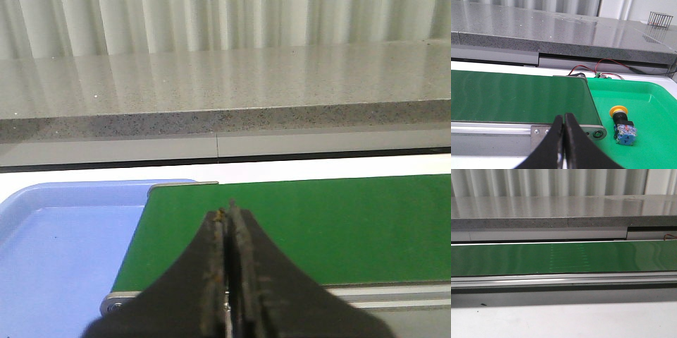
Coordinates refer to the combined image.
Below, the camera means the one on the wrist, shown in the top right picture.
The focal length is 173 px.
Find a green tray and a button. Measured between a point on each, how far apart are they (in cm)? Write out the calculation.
Green tray: pixel (652, 106), depth ≈ 44.3 cm
Button: pixel (623, 124), depth ≈ 33.1 cm
Offset in the image plane ≈ 11.4 cm
Depth offset = 44.3 - 33.1 = 11.2 cm
Straight-line distance = √(offset in the image plane² + depth offset²) = √(11.4² + 11.2²) = 16.0 cm
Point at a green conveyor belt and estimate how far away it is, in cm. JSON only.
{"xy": [515, 96], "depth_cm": 30.4}
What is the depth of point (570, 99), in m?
0.318
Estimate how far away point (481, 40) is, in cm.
50.6
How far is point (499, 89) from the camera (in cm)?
31.9
